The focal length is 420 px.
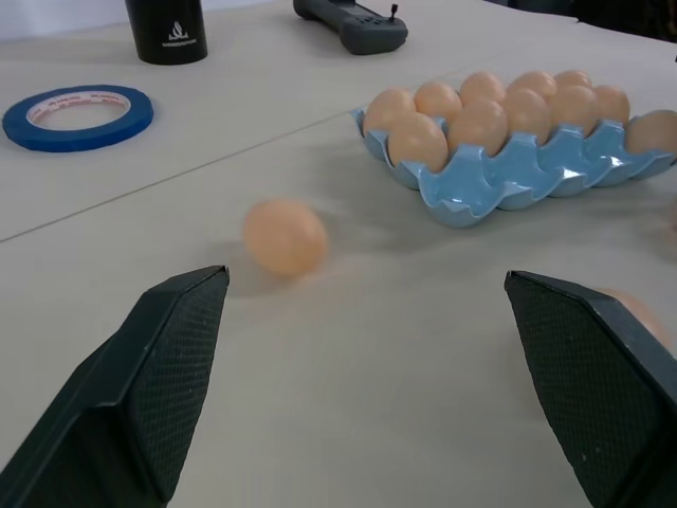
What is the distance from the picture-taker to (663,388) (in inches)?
2.23

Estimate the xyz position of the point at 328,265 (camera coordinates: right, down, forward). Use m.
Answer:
(-0.004, 0.006, 0.234)

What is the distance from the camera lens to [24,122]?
34.0cm

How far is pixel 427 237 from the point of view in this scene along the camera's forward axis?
0.841ft

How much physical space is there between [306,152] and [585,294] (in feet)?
0.920

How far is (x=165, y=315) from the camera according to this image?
69mm

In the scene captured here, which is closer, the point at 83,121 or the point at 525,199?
the point at 525,199

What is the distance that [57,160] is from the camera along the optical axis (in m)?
0.311

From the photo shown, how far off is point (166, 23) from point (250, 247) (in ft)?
1.242

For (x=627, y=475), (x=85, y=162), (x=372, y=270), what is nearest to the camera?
(x=627, y=475)

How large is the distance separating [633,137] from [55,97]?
1.603 feet

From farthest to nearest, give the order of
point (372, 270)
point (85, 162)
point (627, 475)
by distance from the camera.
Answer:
1. point (85, 162)
2. point (372, 270)
3. point (627, 475)

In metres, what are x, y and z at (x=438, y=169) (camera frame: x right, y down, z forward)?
(0.068, -0.056, 0.273)

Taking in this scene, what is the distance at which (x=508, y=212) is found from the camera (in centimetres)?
28.0

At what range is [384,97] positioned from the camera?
0.310 metres

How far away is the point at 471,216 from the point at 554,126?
13.3cm

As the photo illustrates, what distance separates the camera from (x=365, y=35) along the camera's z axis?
506mm

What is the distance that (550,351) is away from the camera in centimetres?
8.2

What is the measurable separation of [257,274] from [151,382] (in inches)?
6.45

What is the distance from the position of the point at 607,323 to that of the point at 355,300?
15.1cm

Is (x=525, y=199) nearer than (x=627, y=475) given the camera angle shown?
No

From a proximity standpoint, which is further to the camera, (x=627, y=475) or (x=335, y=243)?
(x=335, y=243)

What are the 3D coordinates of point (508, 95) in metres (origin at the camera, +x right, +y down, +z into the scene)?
(0.131, -0.120, 0.311)
